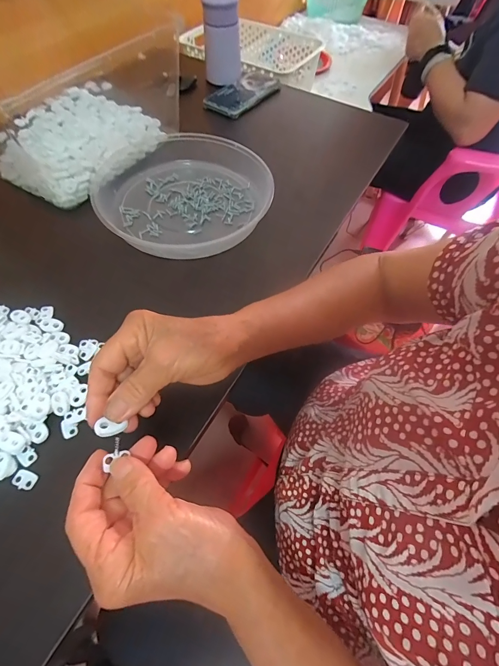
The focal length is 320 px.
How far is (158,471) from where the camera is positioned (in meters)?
0.231

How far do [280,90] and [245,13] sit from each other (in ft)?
3.682

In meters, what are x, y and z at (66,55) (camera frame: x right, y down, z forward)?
(-0.358, -0.541, 0.621)

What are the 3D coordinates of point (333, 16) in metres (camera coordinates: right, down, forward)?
(0.306, -1.151, 1.158)

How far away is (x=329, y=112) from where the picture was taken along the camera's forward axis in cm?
63.6

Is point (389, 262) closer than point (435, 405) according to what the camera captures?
No

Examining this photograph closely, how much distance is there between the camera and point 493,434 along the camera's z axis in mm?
172

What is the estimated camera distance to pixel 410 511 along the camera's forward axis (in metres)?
0.204

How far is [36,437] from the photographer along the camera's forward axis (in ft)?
0.933

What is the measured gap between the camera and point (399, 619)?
0.193 m

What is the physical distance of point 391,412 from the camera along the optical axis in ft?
0.788

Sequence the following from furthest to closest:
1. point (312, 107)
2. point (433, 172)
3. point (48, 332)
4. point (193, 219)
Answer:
point (433, 172) → point (312, 107) → point (193, 219) → point (48, 332)

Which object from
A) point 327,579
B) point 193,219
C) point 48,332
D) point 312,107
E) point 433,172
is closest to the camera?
point 327,579

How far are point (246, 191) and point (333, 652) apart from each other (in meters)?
0.507

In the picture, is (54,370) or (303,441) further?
(303,441)

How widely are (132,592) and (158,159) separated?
57.5cm

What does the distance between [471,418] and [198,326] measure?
0.186 metres

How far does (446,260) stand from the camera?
249 mm

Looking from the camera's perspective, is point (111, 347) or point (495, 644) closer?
point (495, 644)

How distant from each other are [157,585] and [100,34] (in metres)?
0.935

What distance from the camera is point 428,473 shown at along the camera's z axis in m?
0.198

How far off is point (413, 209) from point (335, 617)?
1031 mm

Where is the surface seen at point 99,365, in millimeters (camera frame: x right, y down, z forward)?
(-108, 24, 231)
